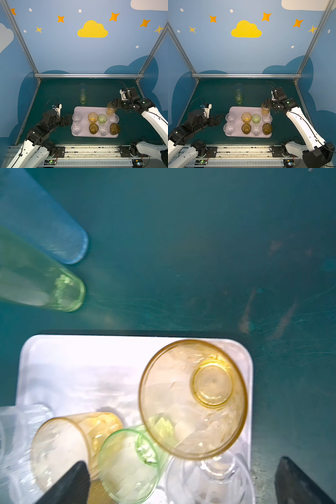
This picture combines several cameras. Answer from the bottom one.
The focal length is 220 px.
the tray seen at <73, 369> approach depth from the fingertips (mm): 247
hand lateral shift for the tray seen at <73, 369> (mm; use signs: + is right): -170
